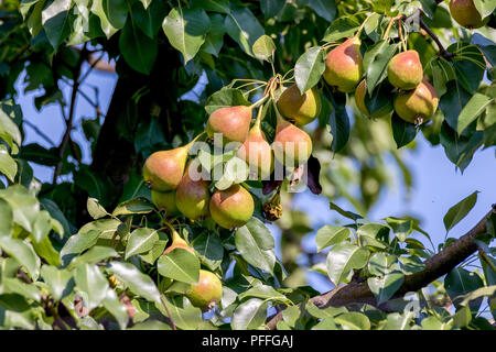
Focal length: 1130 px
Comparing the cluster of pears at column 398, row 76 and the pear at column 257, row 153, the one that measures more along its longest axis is the cluster of pears.
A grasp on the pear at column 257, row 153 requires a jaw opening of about 4 cm.
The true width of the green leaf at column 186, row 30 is 6 cm.
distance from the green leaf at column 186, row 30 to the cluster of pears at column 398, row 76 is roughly 34 cm
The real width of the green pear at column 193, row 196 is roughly 4 cm.
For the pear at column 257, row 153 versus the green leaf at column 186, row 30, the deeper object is the green leaf.
